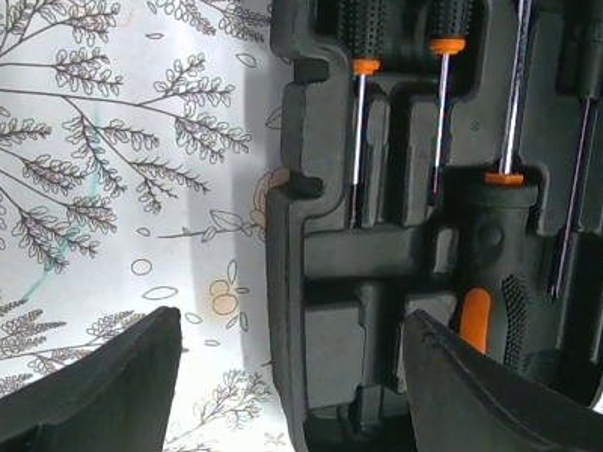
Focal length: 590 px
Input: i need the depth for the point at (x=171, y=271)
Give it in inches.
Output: 7.7 inches
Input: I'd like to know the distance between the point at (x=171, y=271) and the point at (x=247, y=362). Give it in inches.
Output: 1.8 inches
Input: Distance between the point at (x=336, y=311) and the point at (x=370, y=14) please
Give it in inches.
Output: 3.6 inches
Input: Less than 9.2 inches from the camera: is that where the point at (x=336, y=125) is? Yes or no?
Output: yes
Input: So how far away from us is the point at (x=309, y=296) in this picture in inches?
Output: 7.6 inches
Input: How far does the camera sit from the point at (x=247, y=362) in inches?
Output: 8.4 inches
